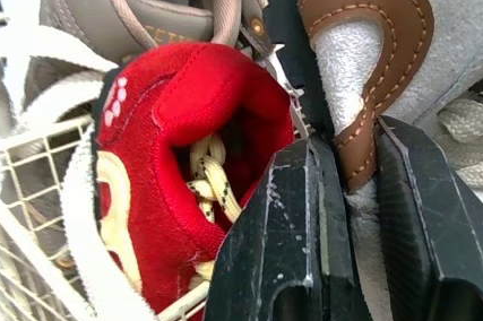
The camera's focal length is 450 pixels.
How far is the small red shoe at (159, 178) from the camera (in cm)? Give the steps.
Actual span: about 6.9 cm
Opposite edges: (114, 253), (237, 52)
Apparent span = sqrt((237 - 114)^2 + (253 - 52)^2) = 236 px
Depth = focal length * actual span / apparent span = 450 * 6.9 / 236 = 13.2 cm
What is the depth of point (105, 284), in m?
0.108
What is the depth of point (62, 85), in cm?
15.3
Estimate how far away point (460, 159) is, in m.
0.102
